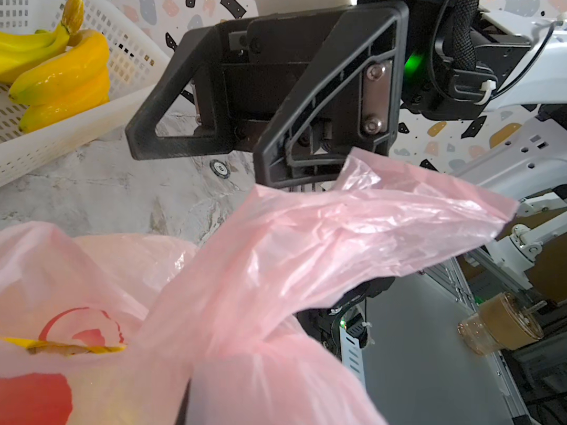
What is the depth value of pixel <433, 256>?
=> 11.9cm
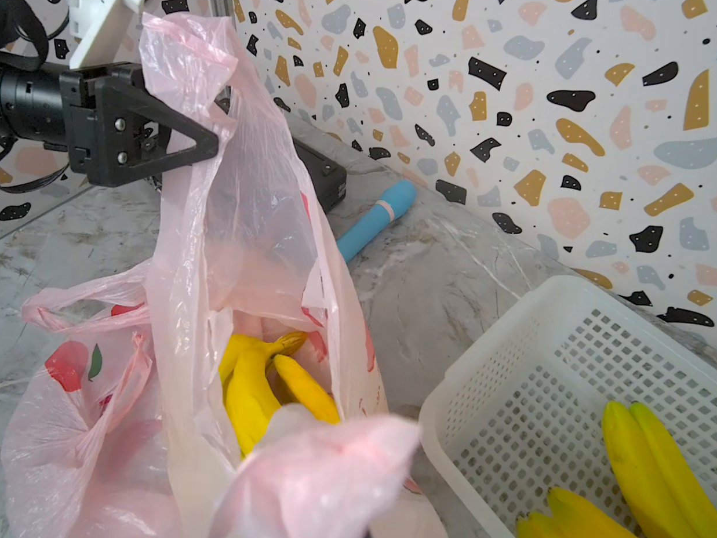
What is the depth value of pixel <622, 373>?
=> 44.8cm
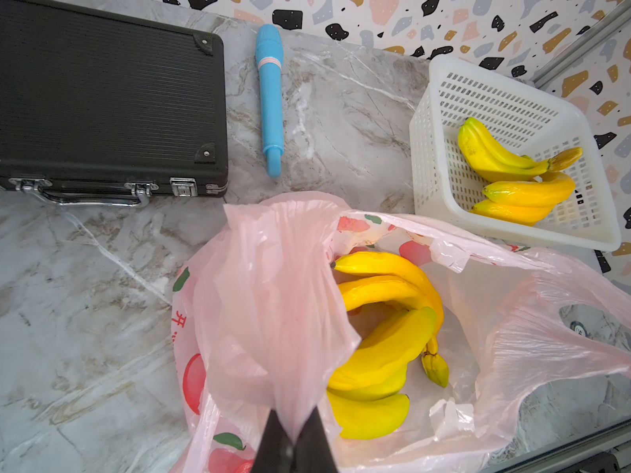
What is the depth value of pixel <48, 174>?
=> 24.7cm
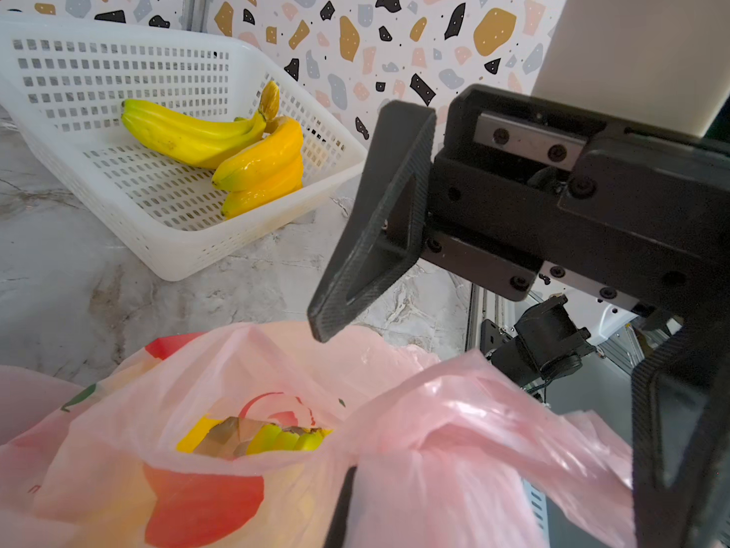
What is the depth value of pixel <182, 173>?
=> 43.3cm
